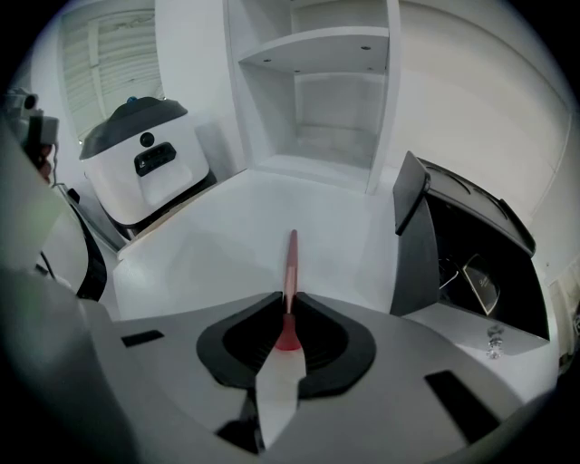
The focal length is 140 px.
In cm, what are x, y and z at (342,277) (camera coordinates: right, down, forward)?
(5.0, 4.7, 12.2)

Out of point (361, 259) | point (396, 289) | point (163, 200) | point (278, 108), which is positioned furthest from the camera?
point (163, 200)

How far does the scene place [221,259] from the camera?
0.468ft

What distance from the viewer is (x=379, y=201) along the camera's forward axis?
0.20m

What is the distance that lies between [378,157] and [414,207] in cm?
10.1

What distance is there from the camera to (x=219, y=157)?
2.327 feet

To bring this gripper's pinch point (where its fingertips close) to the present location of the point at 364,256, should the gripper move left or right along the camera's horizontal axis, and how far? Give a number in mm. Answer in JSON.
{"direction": "right", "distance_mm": 88}

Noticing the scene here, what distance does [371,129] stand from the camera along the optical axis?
30.3cm

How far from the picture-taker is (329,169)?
278 mm

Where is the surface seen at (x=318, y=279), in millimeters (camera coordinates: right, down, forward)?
(27, 48, 123)

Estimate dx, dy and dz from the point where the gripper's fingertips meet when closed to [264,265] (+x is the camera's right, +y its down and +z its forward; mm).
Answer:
(-20, -14, 30)

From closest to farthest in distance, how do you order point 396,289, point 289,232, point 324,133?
point 396,289
point 289,232
point 324,133

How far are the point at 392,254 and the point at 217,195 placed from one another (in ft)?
0.97

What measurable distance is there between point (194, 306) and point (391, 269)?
0.20m

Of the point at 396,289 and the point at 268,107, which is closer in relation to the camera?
the point at 396,289

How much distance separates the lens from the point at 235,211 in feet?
0.67

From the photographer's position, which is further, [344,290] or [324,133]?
[324,133]

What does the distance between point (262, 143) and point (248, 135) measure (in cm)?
4.7

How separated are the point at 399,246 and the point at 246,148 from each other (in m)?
0.36

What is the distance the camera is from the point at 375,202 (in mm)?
203

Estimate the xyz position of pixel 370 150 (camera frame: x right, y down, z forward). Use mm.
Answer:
(232, -224, 333)

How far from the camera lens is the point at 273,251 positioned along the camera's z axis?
148 millimetres

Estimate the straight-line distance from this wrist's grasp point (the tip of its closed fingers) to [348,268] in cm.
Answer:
7.0

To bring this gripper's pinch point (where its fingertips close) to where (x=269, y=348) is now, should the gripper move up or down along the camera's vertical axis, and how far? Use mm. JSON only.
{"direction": "down", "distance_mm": 37}

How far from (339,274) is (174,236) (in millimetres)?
231

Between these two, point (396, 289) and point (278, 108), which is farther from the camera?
point (278, 108)

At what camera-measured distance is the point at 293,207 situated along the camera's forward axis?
20.3 centimetres
